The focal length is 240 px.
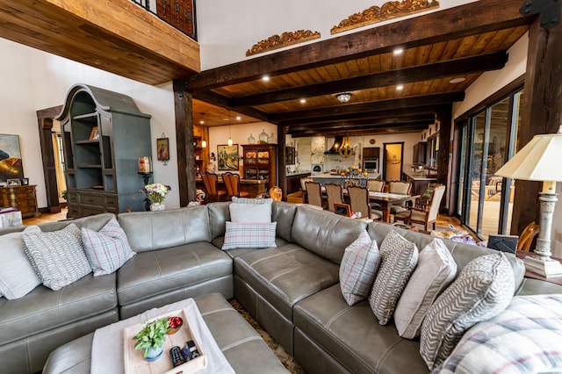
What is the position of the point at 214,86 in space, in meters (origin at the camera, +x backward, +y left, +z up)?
(-3.79, 1.05, 1.60)

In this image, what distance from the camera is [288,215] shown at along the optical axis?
2709mm

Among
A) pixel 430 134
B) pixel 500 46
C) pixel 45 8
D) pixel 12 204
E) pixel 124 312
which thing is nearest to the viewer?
pixel 124 312

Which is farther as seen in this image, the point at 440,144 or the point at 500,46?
the point at 440,144

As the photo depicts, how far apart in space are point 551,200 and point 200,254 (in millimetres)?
2565

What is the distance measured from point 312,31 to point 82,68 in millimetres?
5224

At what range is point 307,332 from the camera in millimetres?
1449

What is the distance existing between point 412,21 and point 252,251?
2.81 m

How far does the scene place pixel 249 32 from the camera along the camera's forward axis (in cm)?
335

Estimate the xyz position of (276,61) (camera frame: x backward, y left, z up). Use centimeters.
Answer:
(-316, 6, 167)

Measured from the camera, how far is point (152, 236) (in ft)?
8.10

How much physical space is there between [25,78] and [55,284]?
23.5 feet

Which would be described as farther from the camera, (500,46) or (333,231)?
(500,46)

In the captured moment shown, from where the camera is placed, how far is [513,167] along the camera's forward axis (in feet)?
4.40

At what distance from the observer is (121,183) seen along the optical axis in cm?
408

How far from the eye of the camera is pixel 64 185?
24.1 ft

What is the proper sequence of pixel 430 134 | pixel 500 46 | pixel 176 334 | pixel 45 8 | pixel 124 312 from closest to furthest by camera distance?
pixel 176 334 < pixel 124 312 < pixel 45 8 < pixel 500 46 < pixel 430 134

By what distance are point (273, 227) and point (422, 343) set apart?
1723 millimetres

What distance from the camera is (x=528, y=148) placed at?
1330mm

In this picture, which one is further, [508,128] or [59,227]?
[508,128]

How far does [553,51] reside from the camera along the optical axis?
77.2 inches

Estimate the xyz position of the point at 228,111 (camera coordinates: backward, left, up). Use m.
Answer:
(-6.15, 1.35, 1.96)

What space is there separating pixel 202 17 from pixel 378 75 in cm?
293
